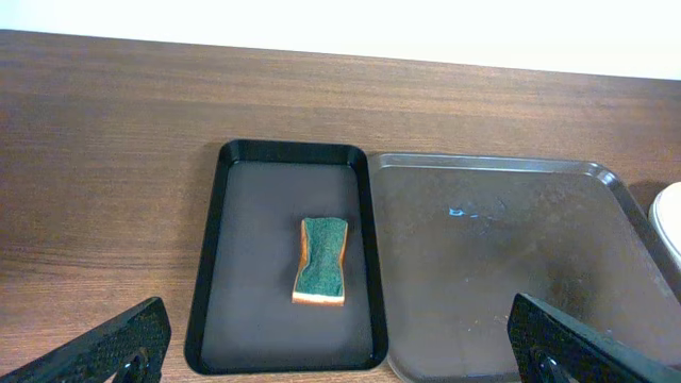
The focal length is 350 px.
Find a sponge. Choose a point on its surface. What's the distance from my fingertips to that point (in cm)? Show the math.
Where the fingertips would meet: pixel (339, 314), depth ≈ 9.5 cm
Sponge: pixel (321, 261), depth ≈ 37.6 cm
Forward = object depth - fingertip depth = 37.6 - 9.5 = 28.1 cm
Right of the fingertips ≈ -2.2 cm
Down from the fingertips ≈ 4.1 cm
Straight-line distance = √(forward² + right² + down²) = √(28.1² + (-2.2)² + 4.1²) = 28.5 cm
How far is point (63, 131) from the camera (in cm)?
45.5
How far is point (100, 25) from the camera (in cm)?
56.1
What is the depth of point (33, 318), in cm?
33.0
